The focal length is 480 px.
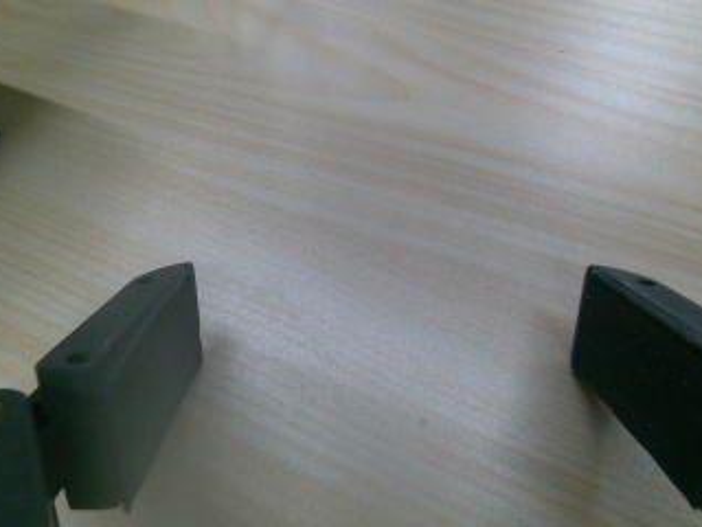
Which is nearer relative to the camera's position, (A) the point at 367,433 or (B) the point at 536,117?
(A) the point at 367,433

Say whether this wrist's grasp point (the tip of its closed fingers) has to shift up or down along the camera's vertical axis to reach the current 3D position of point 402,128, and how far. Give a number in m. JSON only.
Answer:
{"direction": "up", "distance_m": 0.044}

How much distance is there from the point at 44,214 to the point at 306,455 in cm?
9.0

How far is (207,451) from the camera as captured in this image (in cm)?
9.4

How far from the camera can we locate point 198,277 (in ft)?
0.37

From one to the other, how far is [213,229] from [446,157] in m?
0.07

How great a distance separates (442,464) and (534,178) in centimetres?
7.7

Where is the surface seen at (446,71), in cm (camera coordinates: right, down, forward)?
(2.9, -5.9, 14.6)

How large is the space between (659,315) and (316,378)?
0.207ft

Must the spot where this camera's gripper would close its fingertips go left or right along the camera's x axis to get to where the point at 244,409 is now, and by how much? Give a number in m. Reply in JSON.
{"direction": "left", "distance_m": 0.029}

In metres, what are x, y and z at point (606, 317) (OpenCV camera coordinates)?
(0.043, 0.009, 0.080)

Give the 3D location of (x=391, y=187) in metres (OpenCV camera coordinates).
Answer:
(0.011, -0.020, 0.125)

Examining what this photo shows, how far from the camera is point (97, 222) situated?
119 millimetres

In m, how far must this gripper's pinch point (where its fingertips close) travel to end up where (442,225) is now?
0.02

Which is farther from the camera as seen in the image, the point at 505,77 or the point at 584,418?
the point at 505,77

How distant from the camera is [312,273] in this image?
11.3 cm

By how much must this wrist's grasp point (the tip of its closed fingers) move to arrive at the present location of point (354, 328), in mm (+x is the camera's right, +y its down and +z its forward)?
(-6, 8, -6)

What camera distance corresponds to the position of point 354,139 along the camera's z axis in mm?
133

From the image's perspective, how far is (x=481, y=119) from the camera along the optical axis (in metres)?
0.14

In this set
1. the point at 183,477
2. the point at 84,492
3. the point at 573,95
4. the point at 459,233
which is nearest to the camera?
the point at 84,492

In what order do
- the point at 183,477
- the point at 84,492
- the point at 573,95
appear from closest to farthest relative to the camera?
the point at 84,492 < the point at 183,477 < the point at 573,95

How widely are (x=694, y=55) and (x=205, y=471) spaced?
0.597 feet

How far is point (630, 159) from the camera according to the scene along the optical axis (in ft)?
0.43

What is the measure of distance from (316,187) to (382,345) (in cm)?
4.6

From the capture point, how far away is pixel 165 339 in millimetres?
76

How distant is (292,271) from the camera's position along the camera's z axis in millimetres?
113

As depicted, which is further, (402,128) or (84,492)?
(402,128)
